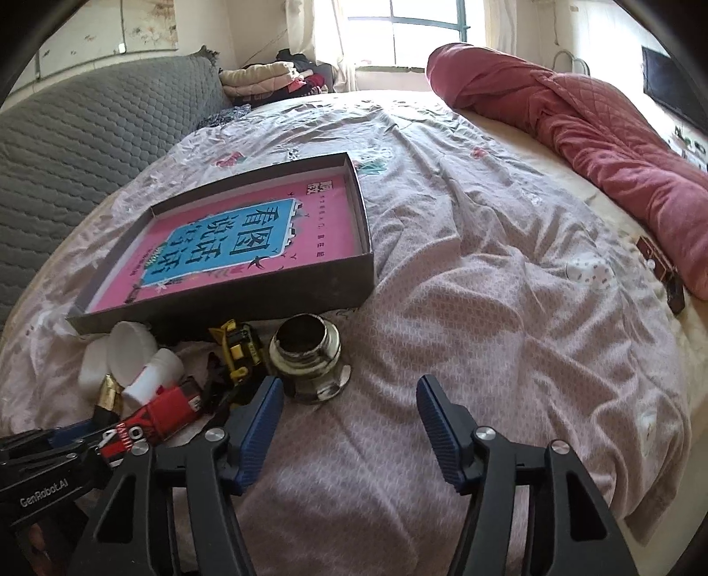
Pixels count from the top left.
Please tell me whether pixel (515, 162) or pixel (386, 360) is farther from the camera. Reply in plain English. -> Pixel (515, 162) is further.
For this image, determine the depth of the metal fitting @ (309, 354). Reply in plain English. -> The metal fitting @ (309, 354) sits about 124 millimetres away.
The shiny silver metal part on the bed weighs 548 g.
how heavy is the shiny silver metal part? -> 548 g
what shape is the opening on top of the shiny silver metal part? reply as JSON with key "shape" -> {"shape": "round"}
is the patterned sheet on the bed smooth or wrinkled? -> The sheet is wrinkled.
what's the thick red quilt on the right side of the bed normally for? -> It's used to keep a person warm while sleeping.
